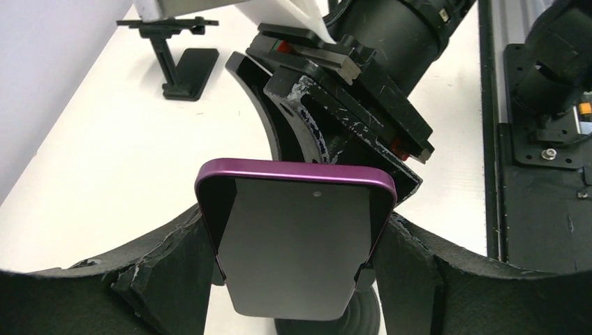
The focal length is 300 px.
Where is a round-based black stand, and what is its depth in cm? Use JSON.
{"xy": [358, 321], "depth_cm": 30.9}
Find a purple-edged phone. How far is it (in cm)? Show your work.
Position in the image: (297, 214)
Endpoints: (210, 235), (374, 245)
Span in the image = √((374 − 210)² + (245 − 235)²) = 164 px
Real span ≈ 6.6 cm
Depth = focal length × real span / span in the image = 300 × 6.6 / 164 = 12.1 cm
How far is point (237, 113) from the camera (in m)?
0.475
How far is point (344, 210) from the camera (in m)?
0.108
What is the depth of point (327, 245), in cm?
12.3
